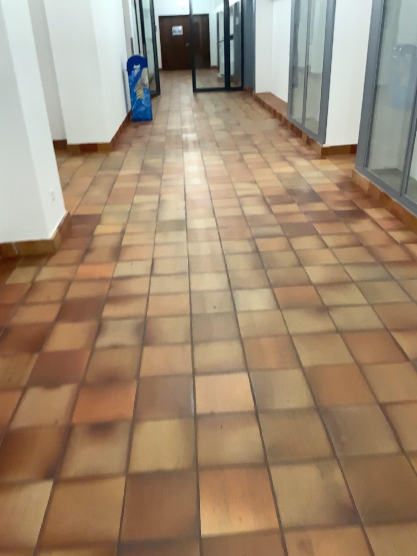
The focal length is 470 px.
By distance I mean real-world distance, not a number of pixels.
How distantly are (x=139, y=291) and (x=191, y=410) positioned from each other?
3.57ft

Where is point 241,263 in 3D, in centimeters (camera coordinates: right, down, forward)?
(23, -6, 315)

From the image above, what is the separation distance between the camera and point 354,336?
2.34m

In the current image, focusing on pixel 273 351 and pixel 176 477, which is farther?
pixel 273 351

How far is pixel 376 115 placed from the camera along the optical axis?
4.47 metres

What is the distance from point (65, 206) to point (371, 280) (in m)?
2.84

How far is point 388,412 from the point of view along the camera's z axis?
6.10 feet

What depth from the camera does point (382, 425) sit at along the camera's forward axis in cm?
180

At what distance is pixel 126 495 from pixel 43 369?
2.83 feet

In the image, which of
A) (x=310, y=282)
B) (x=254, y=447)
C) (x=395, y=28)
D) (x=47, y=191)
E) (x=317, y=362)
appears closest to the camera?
(x=254, y=447)

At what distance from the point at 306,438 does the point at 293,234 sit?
2047 millimetres

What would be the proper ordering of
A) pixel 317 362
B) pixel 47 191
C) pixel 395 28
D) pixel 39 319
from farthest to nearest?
1. pixel 395 28
2. pixel 47 191
3. pixel 39 319
4. pixel 317 362

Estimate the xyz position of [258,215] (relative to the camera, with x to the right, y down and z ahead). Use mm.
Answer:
(433, -485, 3973)

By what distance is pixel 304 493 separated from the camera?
155 cm

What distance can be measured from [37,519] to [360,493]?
106 cm

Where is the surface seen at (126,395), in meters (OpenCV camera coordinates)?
(-0.35, 0.53, 2.02)

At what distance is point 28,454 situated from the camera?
5.72ft

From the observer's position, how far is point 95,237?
12.0ft

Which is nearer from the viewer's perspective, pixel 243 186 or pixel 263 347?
pixel 263 347

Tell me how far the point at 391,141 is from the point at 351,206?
0.88m

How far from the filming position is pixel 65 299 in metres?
2.78

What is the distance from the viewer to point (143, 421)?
1.87 metres

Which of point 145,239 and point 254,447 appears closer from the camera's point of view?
point 254,447
